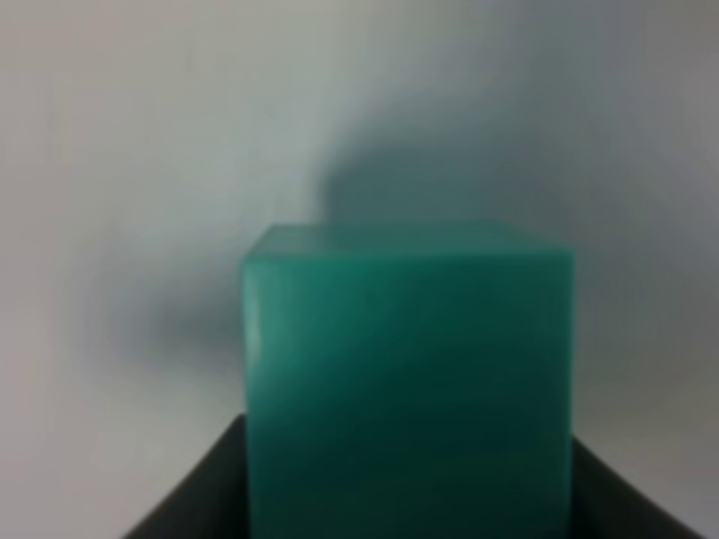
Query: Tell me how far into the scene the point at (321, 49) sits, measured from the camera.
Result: 13.9 cm
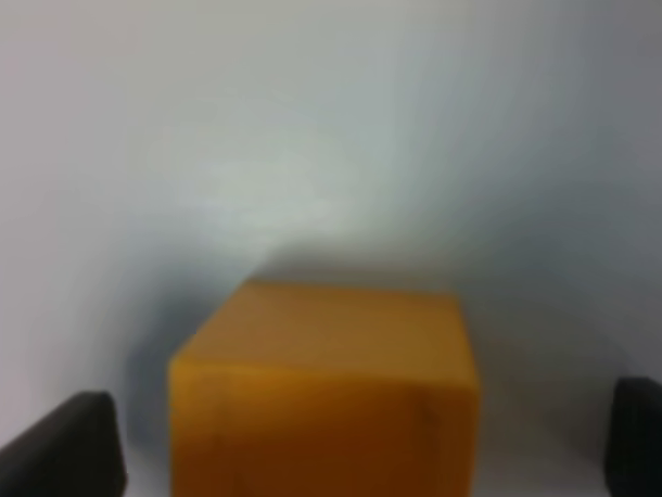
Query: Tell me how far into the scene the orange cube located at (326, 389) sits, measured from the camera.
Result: 8.6 cm
